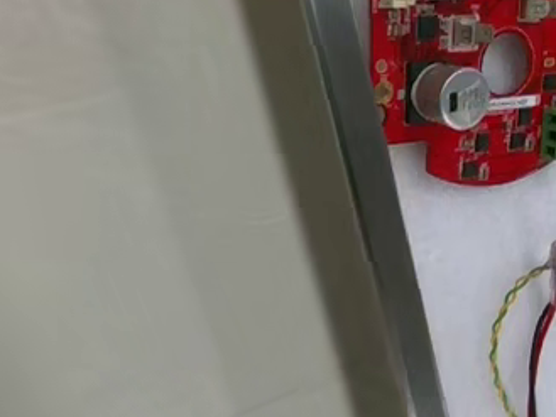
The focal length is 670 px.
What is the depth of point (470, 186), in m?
0.208
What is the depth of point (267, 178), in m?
0.184
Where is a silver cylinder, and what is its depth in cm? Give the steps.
Location: (457, 98)
Edge pixels: (412, 86), (489, 105)
Size in pixels = √((489 - 412)² + (105 - 86)²) = 79 px
Real size ≈ 2.2 cm
Depth = focal length · real size / size in pixels = 670 · 2.2 / 79 = 18.7 cm
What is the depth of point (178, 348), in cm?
18.2
